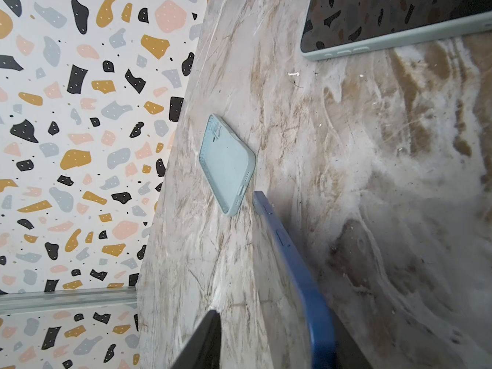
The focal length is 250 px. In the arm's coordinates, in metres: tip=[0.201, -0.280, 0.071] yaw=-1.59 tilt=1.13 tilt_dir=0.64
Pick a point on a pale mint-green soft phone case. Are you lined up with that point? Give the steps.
Pale mint-green soft phone case: at (416, 38)
Spot straight below the gripper: (366, 307)
Gap right in the image ~ 0.053 m
Gap up in the image ~ 0.122 m
Image right, in the arm's axes = (cos(yaw), sin(yaw)) = (cos(-1.59), sin(-1.59)) = (-0.019, -1.000)
Image up, in the arm's axes = (-sin(yaw), cos(yaw)) = (1.000, -0.019)
Move = gap right * image right + gap up * image up = 0.053 * (-0.019, -1.000) + 0.122 * (1.000, -0.019) = (0.121, -0.055) m
Goal = tip + move = (0.201, -0.280) + (0.121, -0.055) = (0.322, -0.335) m
Distance to move = sqrt(0.121**2 + (-0.055)**2) = 0.133 m
Lined up (within 0.02 m)? 0.133 >= 0.02, so no
